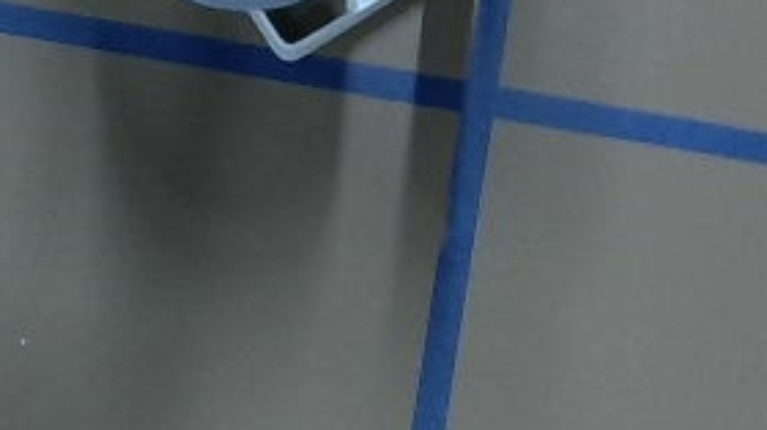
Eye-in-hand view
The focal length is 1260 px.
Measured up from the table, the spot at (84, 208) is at 0 inches.
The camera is 15 inches above the table.
